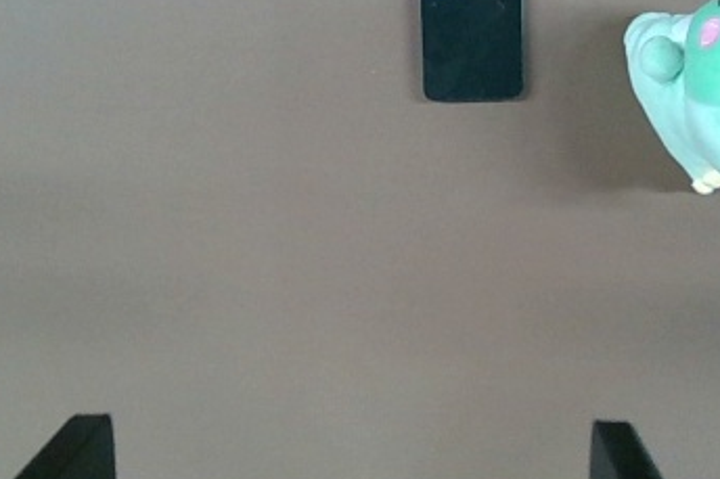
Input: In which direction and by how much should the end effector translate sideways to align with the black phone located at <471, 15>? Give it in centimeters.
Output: 5.6 cm to the right
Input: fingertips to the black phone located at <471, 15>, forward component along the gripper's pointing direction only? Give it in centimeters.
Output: Roughly 41.9 cm
